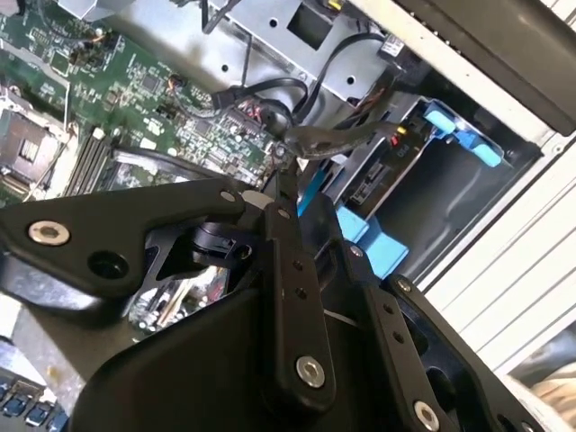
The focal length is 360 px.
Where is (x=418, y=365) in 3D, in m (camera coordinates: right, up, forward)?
(0.028, -0.032, 0.076)

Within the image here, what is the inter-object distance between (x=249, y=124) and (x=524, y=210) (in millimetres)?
293

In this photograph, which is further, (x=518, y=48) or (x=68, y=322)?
(x=518, y=48)

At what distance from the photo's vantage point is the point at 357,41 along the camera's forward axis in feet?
0.698

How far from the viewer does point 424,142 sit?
0.651 ft

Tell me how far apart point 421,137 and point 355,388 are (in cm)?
15.9

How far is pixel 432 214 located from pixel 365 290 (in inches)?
6.84

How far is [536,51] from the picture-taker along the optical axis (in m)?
0.160

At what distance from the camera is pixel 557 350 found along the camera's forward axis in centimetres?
64.6

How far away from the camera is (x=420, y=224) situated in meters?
0.252

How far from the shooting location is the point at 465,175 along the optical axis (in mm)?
240

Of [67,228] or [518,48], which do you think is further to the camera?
[518,48]

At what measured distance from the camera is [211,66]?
0.317 metres

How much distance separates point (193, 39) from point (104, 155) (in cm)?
13.1

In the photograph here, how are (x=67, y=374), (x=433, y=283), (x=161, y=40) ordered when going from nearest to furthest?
(x=67, y=374)
(x=433, y=283)
(x=161, y=40)

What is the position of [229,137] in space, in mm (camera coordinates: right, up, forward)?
(-53, 72, 329)

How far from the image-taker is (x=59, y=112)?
325mm
